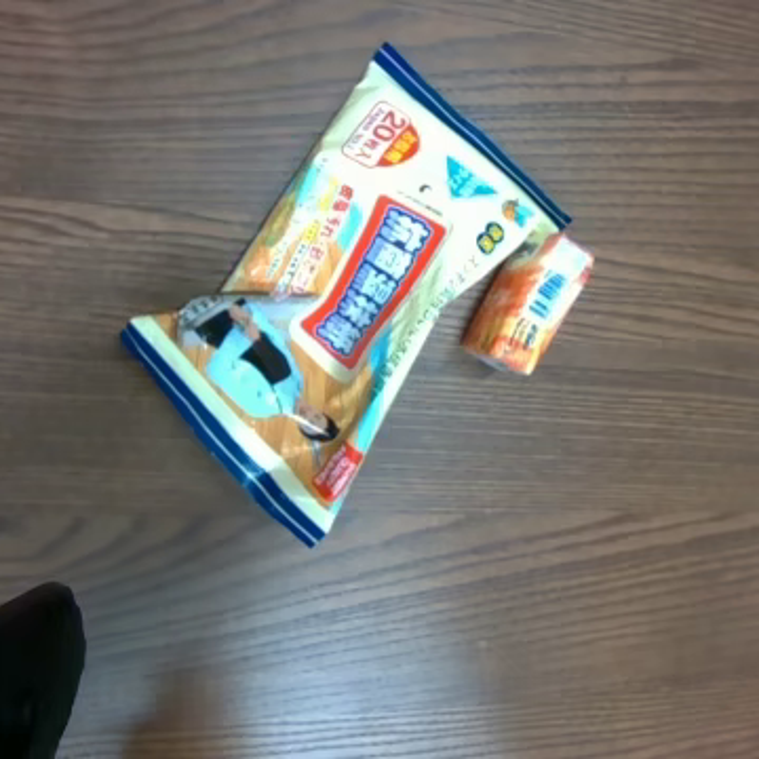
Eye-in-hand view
Which edge of the photo, right or left, is the packet at (540, 281) nearer to?
=> right
If a grasp were aimed at the exact centre of this view, on which side of the packet at (540, 281) would the gripper close, right or left?
=> left
